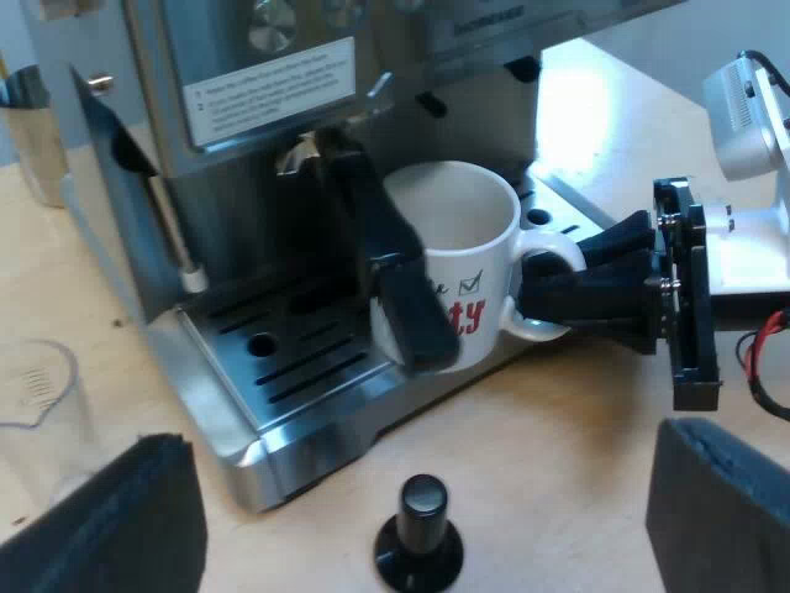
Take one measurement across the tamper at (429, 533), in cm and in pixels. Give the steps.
Real size ≈ 4.4 cm
Edge pixels: (379, 533), (458, 533)
Size in the image = 458 − 379 = 79 px
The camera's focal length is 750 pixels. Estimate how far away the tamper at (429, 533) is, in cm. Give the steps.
Distance = focal length × real size / size in the image = 750 × 4.4 / 79 = 41.8 cm
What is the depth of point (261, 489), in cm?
40.9
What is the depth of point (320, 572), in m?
0.410
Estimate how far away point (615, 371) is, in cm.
51.5
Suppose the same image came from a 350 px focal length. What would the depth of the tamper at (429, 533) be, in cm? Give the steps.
Distance = focal length × real size / size in the image = 350 × 4.4 / 79 = 19.5 cm
